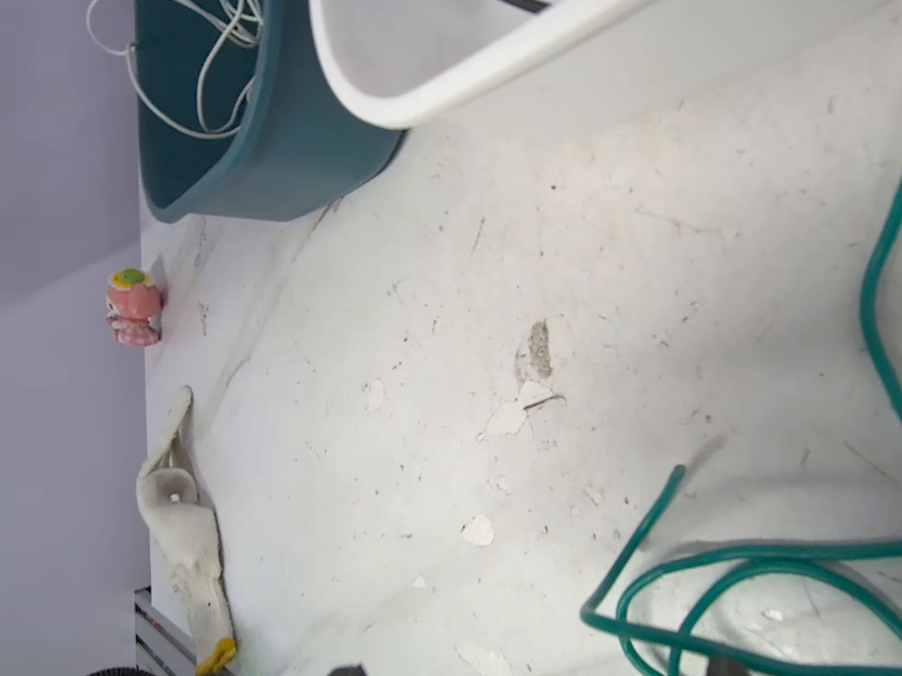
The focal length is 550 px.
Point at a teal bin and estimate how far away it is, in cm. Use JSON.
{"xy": [302, 152], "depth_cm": 20.7}
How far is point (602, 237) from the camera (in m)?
0.167
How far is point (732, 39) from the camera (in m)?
0.112
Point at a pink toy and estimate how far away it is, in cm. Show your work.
Pixel: (133, 295)
Opposite edges: (135, 269), (135, 346)
Apparent size = 346 − 269 = 77 px
True size ≈ 6.2 cm
Distance from the camera = focal length × true size / apparent size = 550 × 6.2 / 77 = 44.3 cm
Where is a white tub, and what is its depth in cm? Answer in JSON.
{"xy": [498, 63], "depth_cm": 10.5}
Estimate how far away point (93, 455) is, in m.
0.544
